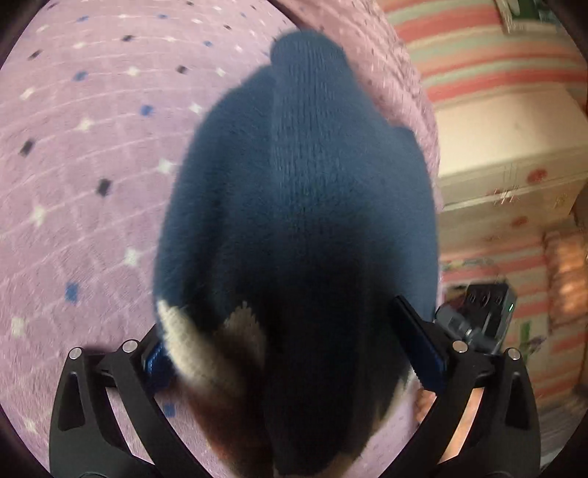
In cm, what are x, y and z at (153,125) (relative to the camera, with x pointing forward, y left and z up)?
(8.4, 6.7, 5.2)

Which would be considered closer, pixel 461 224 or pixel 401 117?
pixel 401 117

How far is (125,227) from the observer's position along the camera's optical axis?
0.071 meters

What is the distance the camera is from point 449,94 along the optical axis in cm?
109.6

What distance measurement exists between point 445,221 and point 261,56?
6.179 ft

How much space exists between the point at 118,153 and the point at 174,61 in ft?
0.245

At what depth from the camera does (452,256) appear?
7.025 ft

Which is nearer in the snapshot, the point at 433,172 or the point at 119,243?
the point at 119,243

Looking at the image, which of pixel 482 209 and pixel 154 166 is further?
pixel 482 209

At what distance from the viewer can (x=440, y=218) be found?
1.516 metres

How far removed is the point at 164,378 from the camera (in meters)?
0.061

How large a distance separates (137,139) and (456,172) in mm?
1477

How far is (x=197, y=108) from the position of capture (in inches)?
4.15

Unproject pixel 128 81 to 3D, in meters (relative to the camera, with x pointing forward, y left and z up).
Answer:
(0.071, 0.084, 0.078)

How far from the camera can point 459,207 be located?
1.339m

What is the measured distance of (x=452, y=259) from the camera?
2.135 m

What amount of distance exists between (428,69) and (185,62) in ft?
5.320
